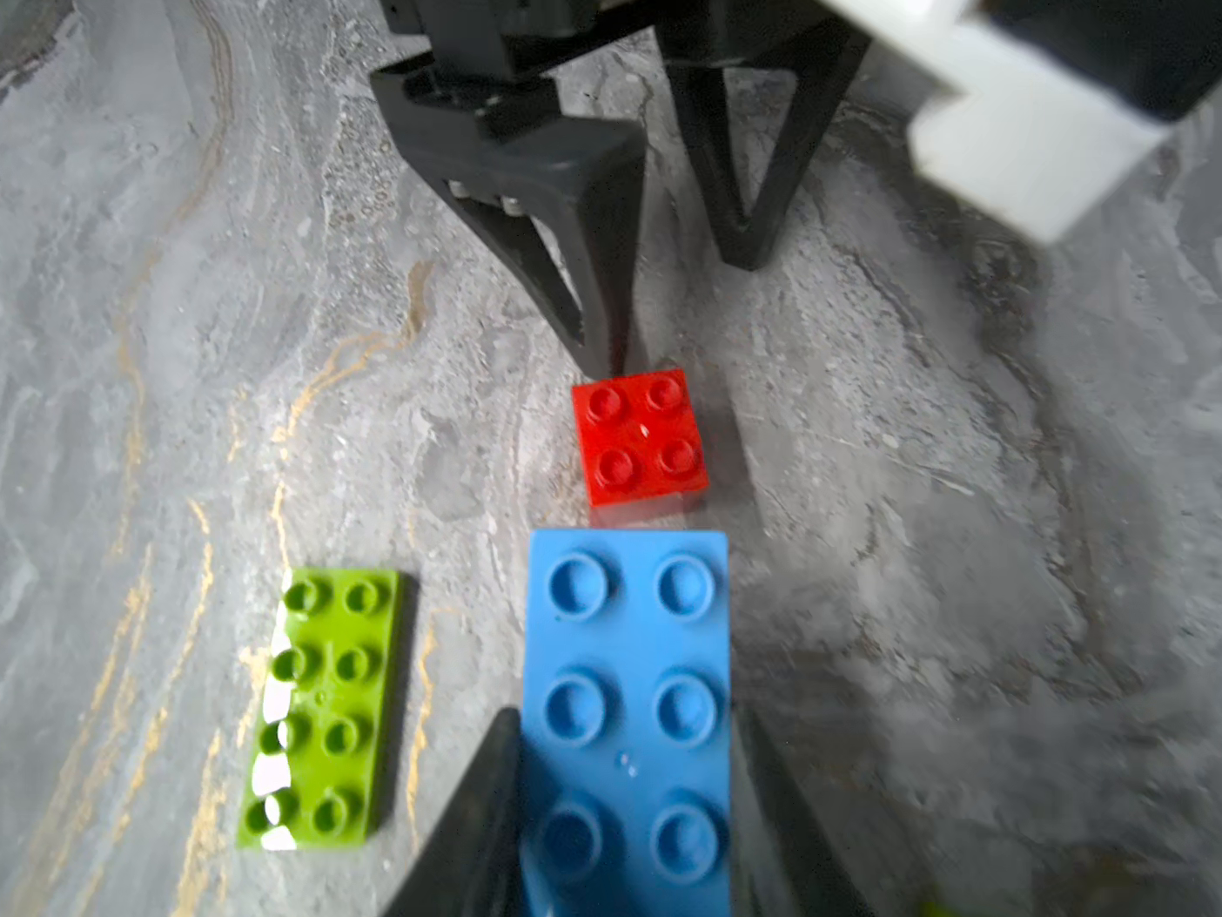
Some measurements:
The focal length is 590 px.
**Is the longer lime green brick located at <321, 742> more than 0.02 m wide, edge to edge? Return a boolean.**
true

